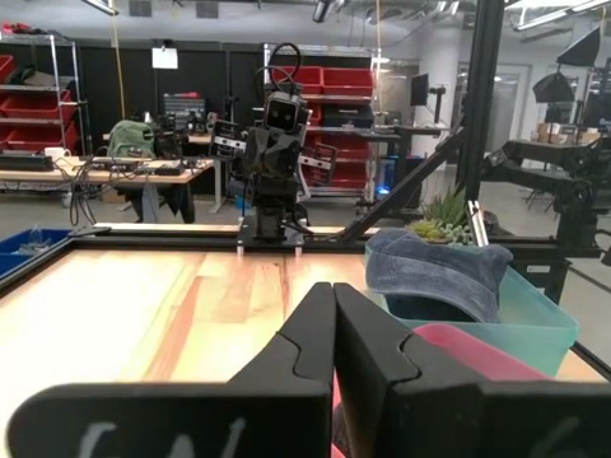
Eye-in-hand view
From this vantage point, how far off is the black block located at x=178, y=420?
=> 3.4cm.
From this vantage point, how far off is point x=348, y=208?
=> 443.9cm.
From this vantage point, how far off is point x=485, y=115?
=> 68.4cm.
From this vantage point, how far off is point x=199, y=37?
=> 466.6cm.
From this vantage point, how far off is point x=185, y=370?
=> 41.7cm.
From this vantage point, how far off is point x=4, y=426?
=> 33.1cm.
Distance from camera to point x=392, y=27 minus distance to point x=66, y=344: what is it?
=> 417.0cm.
